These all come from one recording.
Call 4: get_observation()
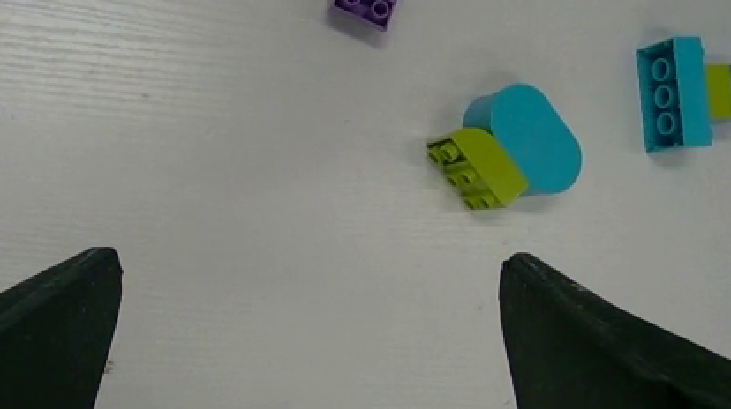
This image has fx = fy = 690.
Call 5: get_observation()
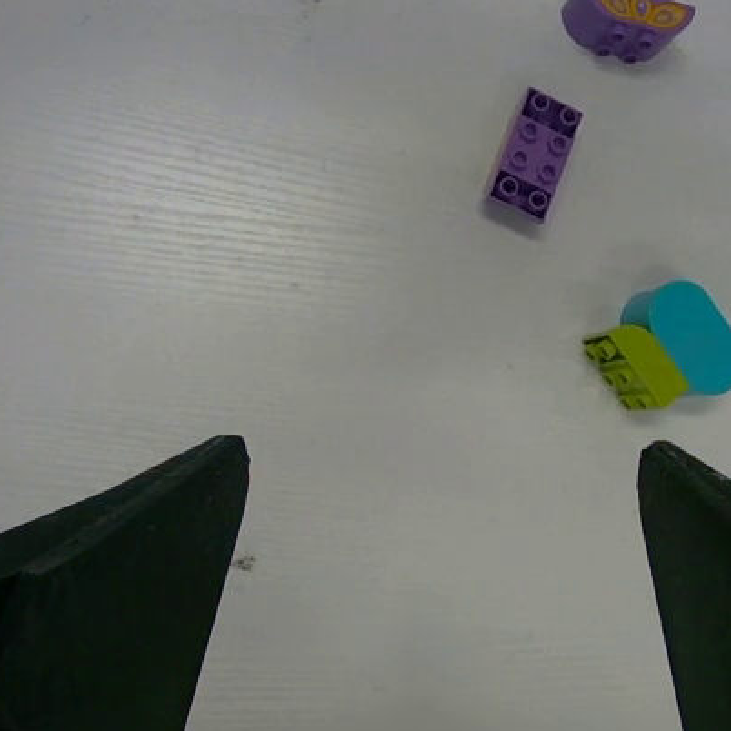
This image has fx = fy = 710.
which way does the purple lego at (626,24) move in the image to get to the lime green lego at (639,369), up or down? down
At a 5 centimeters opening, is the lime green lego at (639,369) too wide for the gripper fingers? no
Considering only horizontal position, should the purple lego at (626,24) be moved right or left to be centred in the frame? left
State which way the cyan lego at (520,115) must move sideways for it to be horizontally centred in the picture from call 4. left
